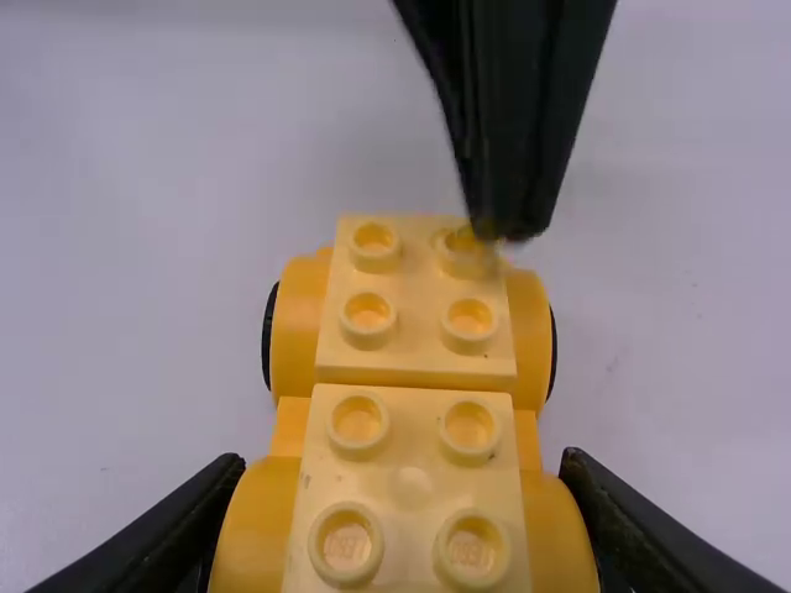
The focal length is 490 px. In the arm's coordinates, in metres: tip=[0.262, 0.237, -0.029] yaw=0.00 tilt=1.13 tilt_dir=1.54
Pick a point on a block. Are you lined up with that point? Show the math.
Block: pixel (408, 505)
Spot straight below the gripper: (400, 479)
Offset right in the image ≈ 0.000 m
Offset up in the image ≈ -0.013 m
Image right, in the arm's axes = (cos(yaw), sin(yaw)) = (cos(0.00), sin(0.00)) = (1.000, 0.000)
Image up, in the arm's axes = (-sin(yaw), cos(yaw)) = (0.000, 1.000)
Move = offset right × image right + offset up × image up = 0.000 × (1.000, 0.000) + (-0.013) × (0.000, 1.000) = (0.000, -0.013) m
New position = tip + move = (0.262, 0.237) + (0.000, -0.013) = (0.262, 0.224) m
Distance to move = √(0.000² + (-0.013)²) = 0.013 m
Lined up (within 0.02 m)? 0.013 < 0.02, so yes
